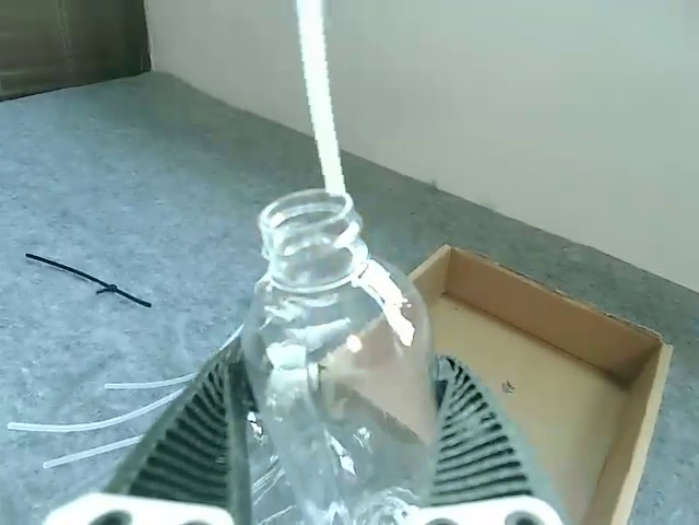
Is the point at (x=69, y=403) nearer to the point the photo was taken from than the point at (x=405, y=111)?
=> Yes.
Is the point at (x=526, y=129) nearer to the point the photo was taken from than the point at (x=300, y=76)?
=> Yes.
Is the point at (x=595, y=127) nearer to the point the photo was taken from than the point at (x=245, y=33)?
=> Yes.
Depth to the point at (x=484, y=107), please. A rough figure will do.
=> 18 inches.
What's the spatial distance between the point at (x=405, y=111) and the point at (x=595, y=127)? A rough figure will do.
=> 7 inches.
